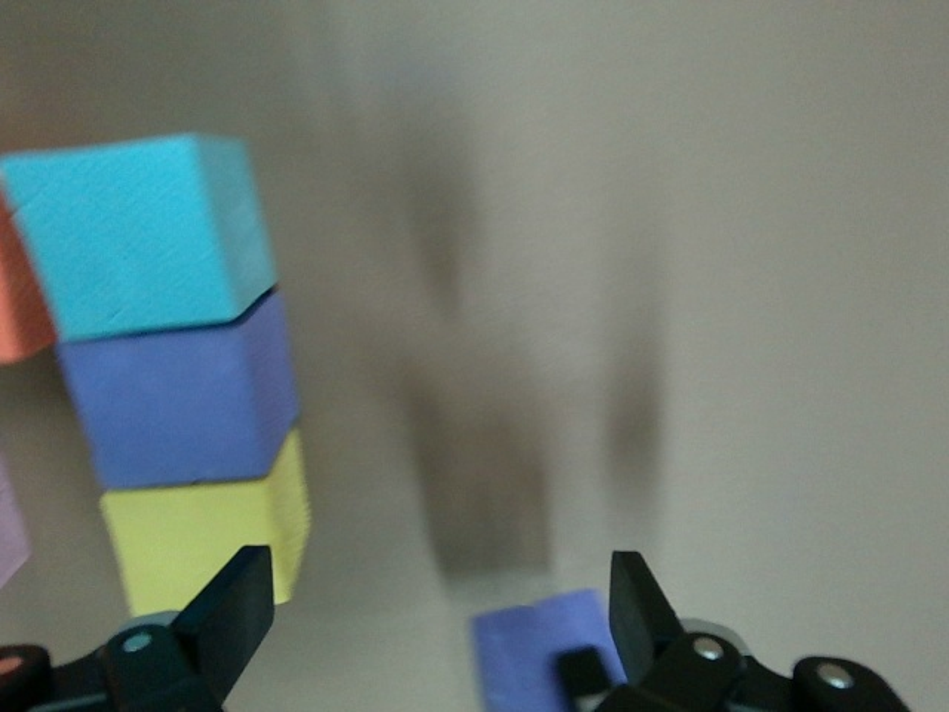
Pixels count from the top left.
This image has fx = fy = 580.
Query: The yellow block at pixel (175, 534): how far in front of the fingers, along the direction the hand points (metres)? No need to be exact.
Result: It's 0.06 metres.
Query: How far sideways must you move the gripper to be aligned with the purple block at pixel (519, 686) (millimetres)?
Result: Just about 28 millimetres to the right.
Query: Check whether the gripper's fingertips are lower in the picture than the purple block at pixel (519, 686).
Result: No.
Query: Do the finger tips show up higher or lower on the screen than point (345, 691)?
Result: The finger tips are higher in the frame.
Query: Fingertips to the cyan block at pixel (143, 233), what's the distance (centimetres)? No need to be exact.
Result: The fingertips are 14 centimetres from the cyan block at pixel (143, 233).
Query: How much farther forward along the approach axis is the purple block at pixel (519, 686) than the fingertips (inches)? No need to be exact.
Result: Looks like 3 inches.
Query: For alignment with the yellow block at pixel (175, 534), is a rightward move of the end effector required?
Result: no
